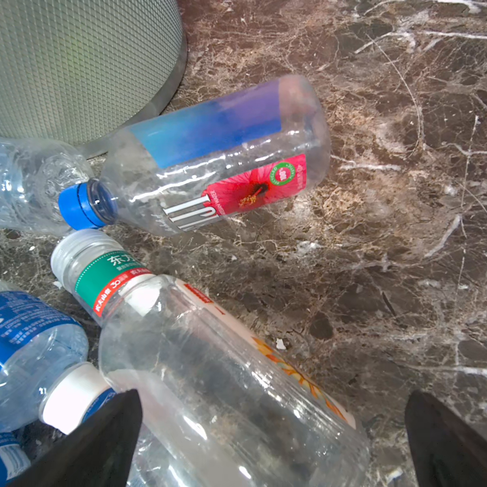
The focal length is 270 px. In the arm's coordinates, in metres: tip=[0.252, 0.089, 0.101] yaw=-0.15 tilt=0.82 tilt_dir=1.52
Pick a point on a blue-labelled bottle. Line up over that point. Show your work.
Blue-labelled bottle: at (229, 154)
Spot straight below the gripper: (282, 384)
Gap right in the picture: about -0.025 m
Gap up in the picture: about 0.120 m
Picture right, in the arm's axes = (cos(yaw), sin(yaw)) = (cos(-0.15), sin(-0.15)) = (0.989, -0.149)
Picture up, in the arm's axes = (-sin(yaw), cos(yaw)) = (0.149, 0.989)
Move = gap right * picture right + gap up * picture up = -0.025 * (0.989, -0.149) + 0.120 * (0.149, 0.989) = (-0.007, 0.122) m
New position = tip + move = (0.252, 0.089) + (-0.007, 0.122) = (0.245, 0.211) m
Distance to move = sqrt((-0.007)^2 + 0.122^2) = 0.122 m
Lined up to begin with (within 0.02 m)? 0.122 >= 0.02, so no
